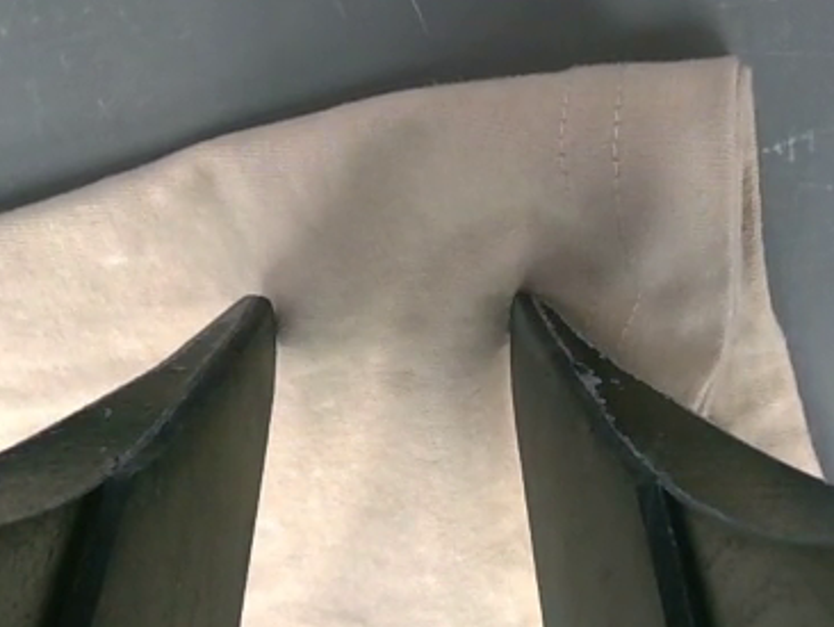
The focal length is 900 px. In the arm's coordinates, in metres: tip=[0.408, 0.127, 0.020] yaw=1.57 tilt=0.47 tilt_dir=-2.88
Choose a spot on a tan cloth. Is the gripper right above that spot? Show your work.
Tan cloth: at (393, 220)
Spot straight below the gripper: (394, 307)
Error right in the image ≈ 0.000 m
Error up in the image ≈ 0.016 m
Image right, in the arm's axes = (cos(yaw), sin(yaw)) = (cos(1.57), sin(1.57)) = (0.001, 1.000)
Image up, in the arm's axes = (-sin(yaw), cos(yaw)) = (-1.000, 0.001)
Move = error right · image right + error up · image up = 0.000 · (0.001, 1.000) + 0.016 · (-1.000, 0.001) = (-0.016, 0.000) m
Target = tip + move = (0.408, 0.127) + (-0.016, 0.000) = (0.392, 0.127) m
Length of the move = √((-0.016)² + 0.000²) = 0.016 m
Lined up (within 0.02 m)? 0.016 < 0.02, so yes
